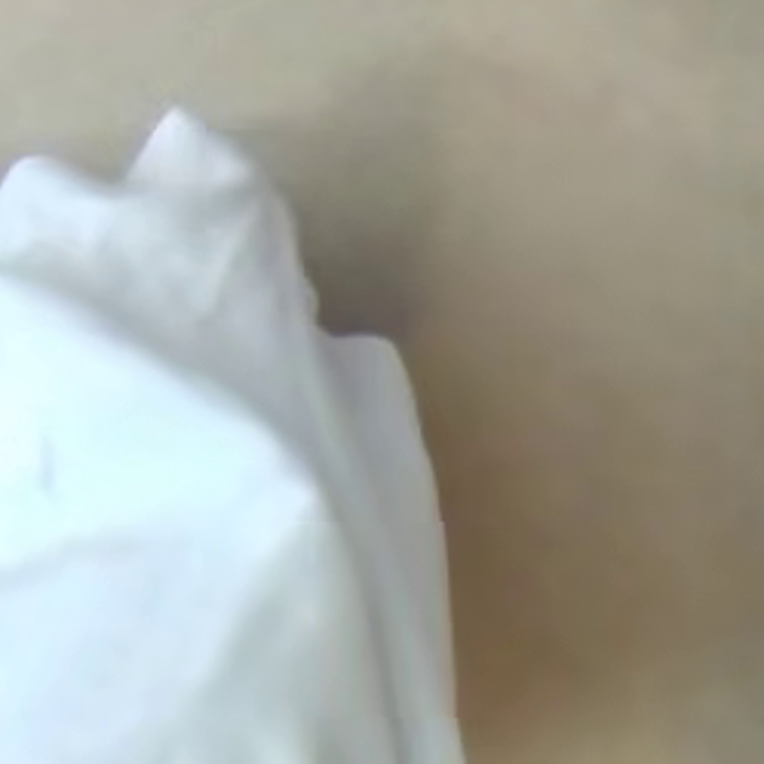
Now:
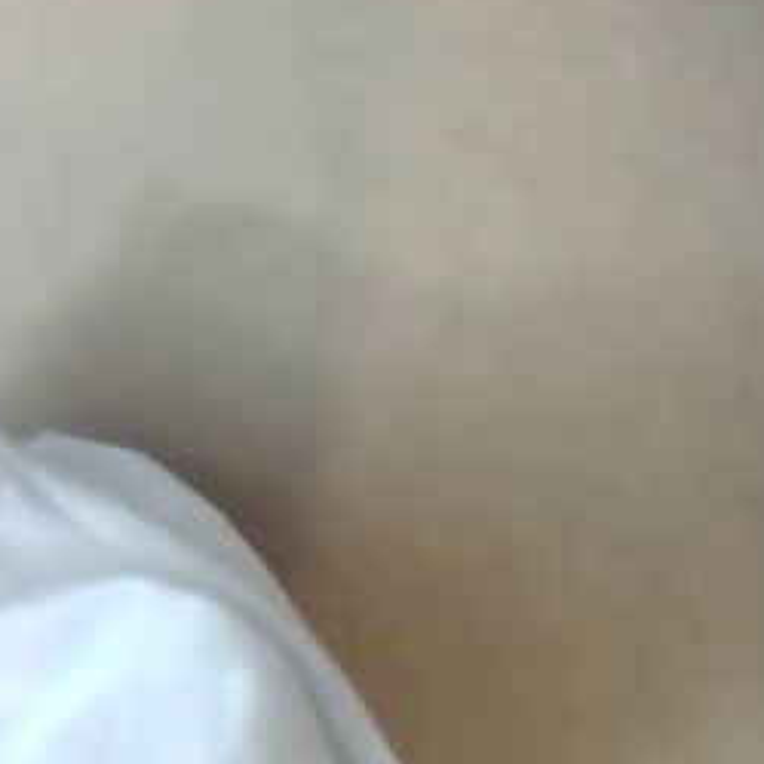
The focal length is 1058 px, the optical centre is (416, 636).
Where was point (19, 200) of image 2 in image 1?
[66, 122]
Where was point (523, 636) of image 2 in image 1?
[487, 471]
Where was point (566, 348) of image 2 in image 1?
[526, 221]
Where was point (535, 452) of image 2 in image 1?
[499, 308]
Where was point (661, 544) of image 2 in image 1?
[612, 385]
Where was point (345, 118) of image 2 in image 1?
[344, 46]
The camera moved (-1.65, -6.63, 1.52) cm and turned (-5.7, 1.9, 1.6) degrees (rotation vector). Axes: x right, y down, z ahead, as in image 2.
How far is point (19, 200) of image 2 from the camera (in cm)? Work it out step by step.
Match in image 1: (66, 122)
Lens distortion: too large to triangulate
Estimated depth: about 24.7 cm
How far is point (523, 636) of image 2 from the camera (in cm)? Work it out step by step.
Match in image 1: (487, 471)
Lens distortion: small
Corrected for the turn = (487, 471) rotated by (5.7, -1.9, -1.6) degrees = (447, 360)
Parallax in y = 360 - 636 = -276 px
Pixels from centre = 360 - 636 = -276 px
Depth = (focal length * move down - pixels from centre * move ahead) / parallax = (1058 * (-6.63) - (-276) * 1.52) / (-276) = (-7014.54 - (-419.52)) / (-276) = -6595.02 / (-276) = 23.9 cm
